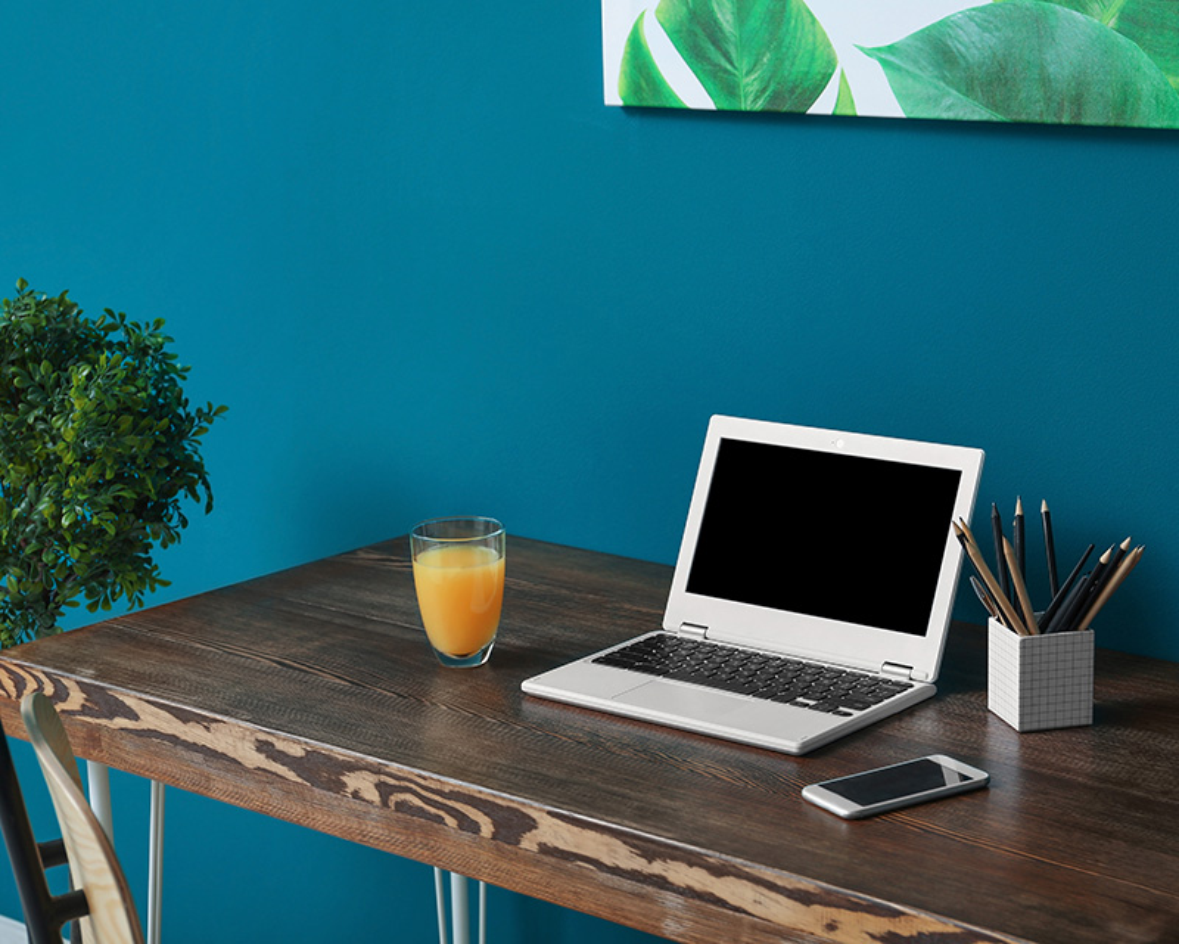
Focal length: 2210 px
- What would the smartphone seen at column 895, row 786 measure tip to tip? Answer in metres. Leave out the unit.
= 0.13
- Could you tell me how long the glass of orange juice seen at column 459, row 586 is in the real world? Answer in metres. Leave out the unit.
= 0.12
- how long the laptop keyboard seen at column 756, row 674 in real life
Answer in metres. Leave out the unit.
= 0.25
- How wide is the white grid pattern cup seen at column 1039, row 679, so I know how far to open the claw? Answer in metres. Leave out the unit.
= 0.08
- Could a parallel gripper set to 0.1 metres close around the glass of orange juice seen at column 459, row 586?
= yes
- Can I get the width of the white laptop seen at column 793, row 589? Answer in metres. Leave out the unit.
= 0.26
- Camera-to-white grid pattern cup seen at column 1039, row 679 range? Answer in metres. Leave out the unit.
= 1.65
